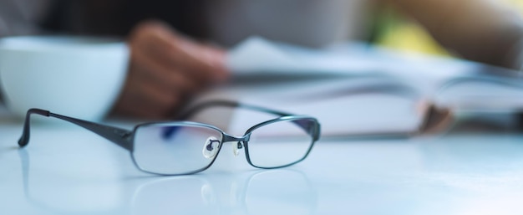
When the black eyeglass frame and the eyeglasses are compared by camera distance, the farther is the eyeglasses.
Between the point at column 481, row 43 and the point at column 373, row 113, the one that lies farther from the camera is the point at column 481, row 43.
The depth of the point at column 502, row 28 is eighty centimetres.
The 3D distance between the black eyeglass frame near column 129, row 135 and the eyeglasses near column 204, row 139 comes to nine centimetres.
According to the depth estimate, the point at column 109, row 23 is eighty-six centimetres from the camera.
